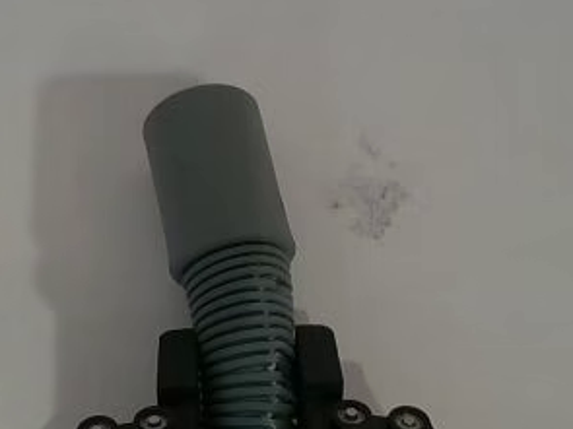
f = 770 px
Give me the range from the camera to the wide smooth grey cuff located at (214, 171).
~17.4 cm.
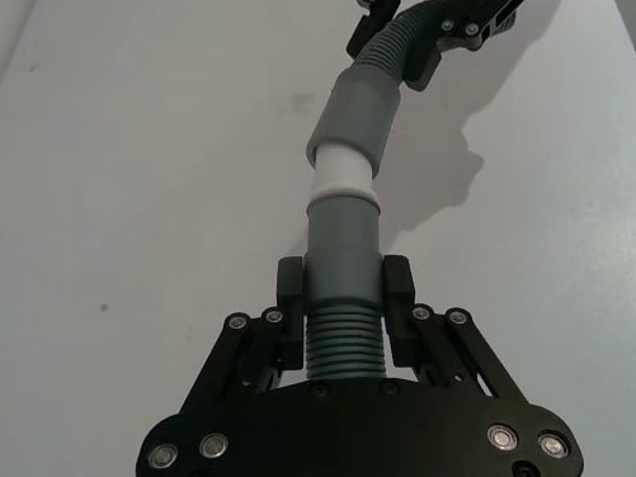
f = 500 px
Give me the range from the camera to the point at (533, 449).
~9.4 cm.
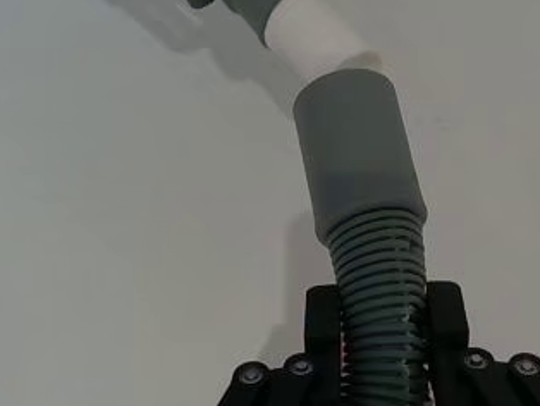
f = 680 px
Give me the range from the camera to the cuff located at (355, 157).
~16.7 cm.
